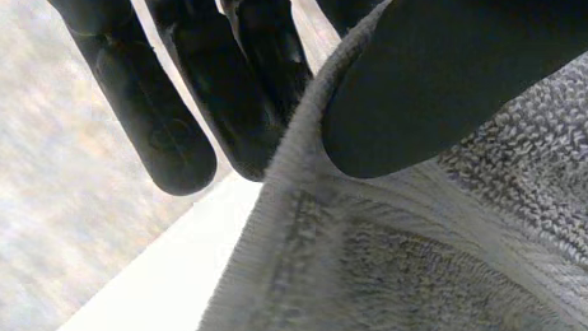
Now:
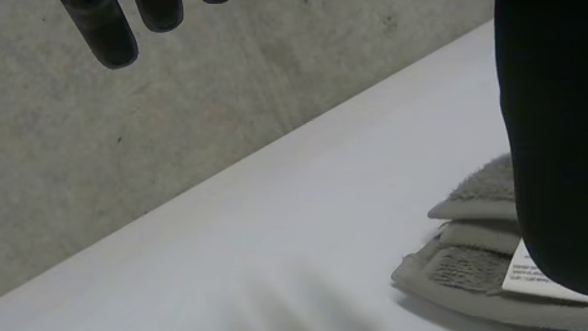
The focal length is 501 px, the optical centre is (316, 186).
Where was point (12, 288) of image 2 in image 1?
[115, 276]
